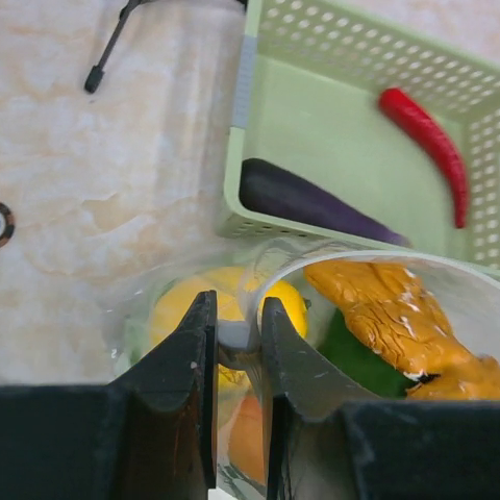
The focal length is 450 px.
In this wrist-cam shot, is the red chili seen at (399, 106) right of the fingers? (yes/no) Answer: yes
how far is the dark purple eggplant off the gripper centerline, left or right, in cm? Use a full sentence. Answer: The side-to-side move that centers the gripper on the dark purple eggplant is 2.9 centimeters to the right.
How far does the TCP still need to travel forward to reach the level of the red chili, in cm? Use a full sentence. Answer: The forward distance from the fingertips along the gripper's axis to the red chili is 31.9 centimeters.
